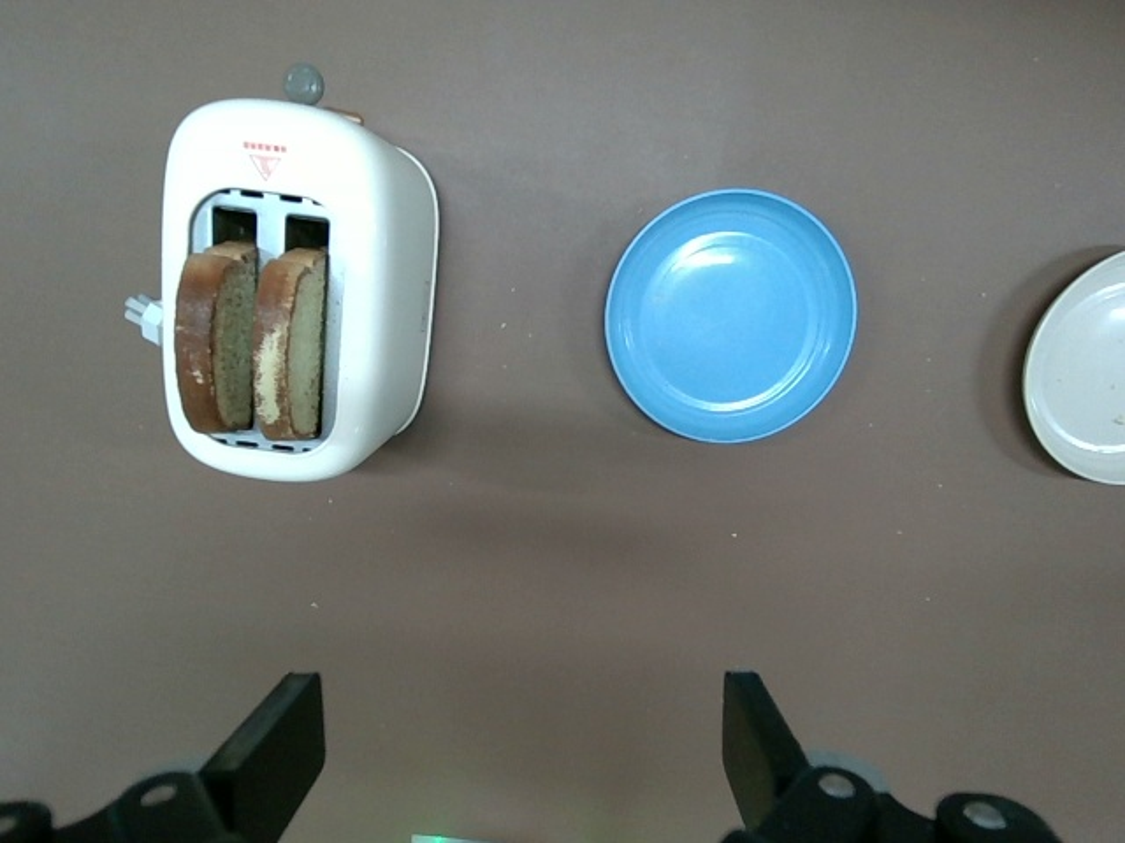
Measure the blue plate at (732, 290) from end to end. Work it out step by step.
Physical span ≈ 19.7 cm
Edges: (731, 190), (731, 441)
Span in pixels = 441 − 190 = 251 px
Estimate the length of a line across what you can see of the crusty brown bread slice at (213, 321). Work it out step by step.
Physical span ≈ 10.0 cm
Edges: (211, 433), (216, 246)
Span in pixels = √((216 − 211)² + (433 − 246)²) = 187 px
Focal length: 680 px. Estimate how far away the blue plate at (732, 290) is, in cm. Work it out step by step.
Distance = focal length × physical span / span in pixels = 680 × 19.7 / 251 = 53.4 cm
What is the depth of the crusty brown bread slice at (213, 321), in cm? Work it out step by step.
Distance = focal length × physical span / span in pixels = 680 × 10.0 / 187 = 36.4 cm
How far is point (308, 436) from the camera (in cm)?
39.8
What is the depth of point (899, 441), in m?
0.58
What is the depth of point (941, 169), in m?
0.53
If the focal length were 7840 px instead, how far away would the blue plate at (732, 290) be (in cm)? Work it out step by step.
Distance = focal length × physical span / span in pixels = 7840 × 19.7 / 251 = 615.3 cm
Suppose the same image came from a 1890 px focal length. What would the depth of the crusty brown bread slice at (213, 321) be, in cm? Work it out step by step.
Distance = focal length × physical span / span in pixels = 1890 × 10.0 / 187 = 101.1 cm
